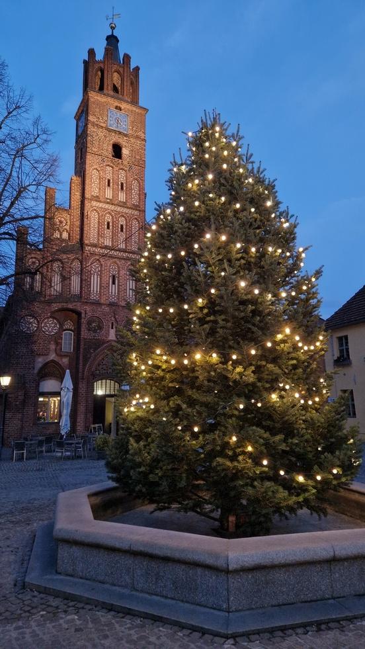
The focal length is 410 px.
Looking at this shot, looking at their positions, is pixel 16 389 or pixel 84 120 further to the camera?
pixel 84 120

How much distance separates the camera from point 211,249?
225 inches

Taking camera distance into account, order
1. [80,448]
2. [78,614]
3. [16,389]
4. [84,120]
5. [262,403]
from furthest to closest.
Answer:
[84,120], [16,389], [80,448], [262,403], [78,614]

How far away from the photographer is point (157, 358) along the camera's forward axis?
19.4 feet

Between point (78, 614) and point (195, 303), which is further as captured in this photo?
point (195, 303)

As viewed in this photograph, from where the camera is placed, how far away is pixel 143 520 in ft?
22.6

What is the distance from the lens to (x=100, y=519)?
6.82 meters

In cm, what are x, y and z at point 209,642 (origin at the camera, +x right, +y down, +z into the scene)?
(24, 275, 353)

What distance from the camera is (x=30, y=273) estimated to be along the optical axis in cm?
1680

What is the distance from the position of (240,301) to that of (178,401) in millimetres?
1675

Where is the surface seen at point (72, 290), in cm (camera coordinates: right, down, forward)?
(-634, -198, 2342)

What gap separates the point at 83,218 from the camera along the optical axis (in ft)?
79.8

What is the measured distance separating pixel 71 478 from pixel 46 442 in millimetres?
7114

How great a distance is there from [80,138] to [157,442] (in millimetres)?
27056

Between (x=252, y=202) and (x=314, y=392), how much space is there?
124 inches

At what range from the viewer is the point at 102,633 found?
11.9ft

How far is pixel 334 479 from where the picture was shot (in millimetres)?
5172

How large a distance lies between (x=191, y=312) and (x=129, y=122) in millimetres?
25952

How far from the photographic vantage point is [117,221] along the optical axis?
83.2ft

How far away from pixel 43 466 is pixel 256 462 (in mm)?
11505

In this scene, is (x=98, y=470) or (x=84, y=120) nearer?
(x=98, y=470)

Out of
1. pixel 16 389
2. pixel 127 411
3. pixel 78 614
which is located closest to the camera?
pixel 78 614

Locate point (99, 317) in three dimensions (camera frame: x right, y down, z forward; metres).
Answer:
(-4.82, -0.38, 23.62)
